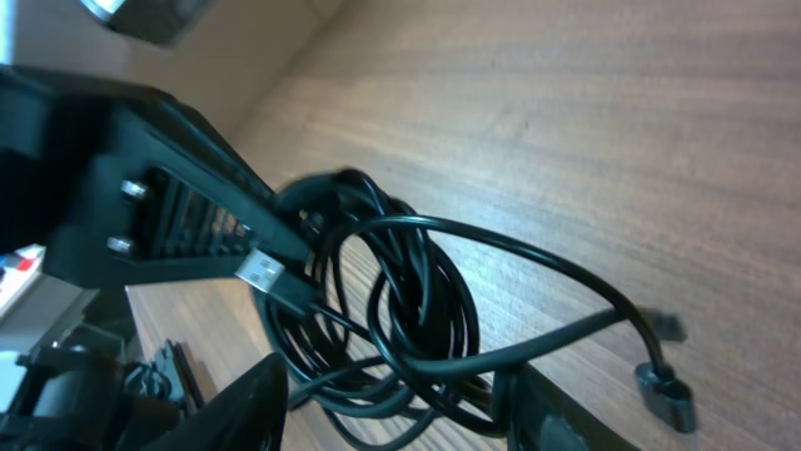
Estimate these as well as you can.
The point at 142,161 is 25.3 centimeters above the table.
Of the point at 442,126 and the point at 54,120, the point at 442,126 is lower.
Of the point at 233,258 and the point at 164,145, the point at 233,258 is lower.
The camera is 28.5 centimeters above the table.
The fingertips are 20.3 centimeters off the table.
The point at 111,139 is 26.2 centimeters above the table.
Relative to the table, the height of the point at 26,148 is 27.6 centimeters.
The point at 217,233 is 21.9 centimeters above the table.
